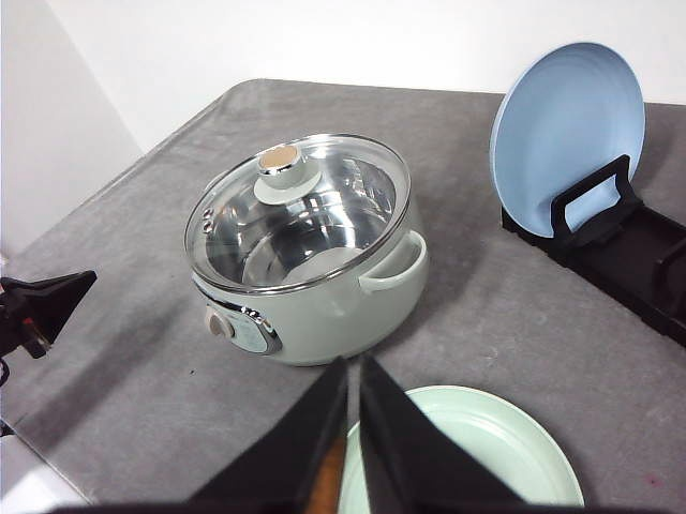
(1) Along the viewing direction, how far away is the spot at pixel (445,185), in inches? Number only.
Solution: 26.5
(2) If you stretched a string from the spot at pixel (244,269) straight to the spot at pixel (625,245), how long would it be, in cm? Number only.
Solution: 41.5
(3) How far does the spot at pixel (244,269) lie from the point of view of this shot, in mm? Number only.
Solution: 551
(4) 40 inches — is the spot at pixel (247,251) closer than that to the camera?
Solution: yep
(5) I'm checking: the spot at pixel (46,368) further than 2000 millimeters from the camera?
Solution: nope
